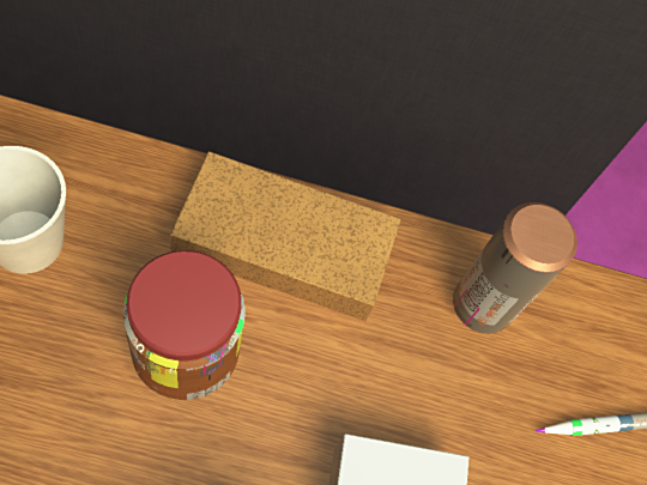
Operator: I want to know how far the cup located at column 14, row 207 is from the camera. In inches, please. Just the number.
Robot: 25.9
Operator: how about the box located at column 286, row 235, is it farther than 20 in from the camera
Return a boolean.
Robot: true
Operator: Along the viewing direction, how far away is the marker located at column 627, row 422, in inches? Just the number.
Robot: 25.5
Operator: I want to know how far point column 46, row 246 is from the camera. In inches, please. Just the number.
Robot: 24.0
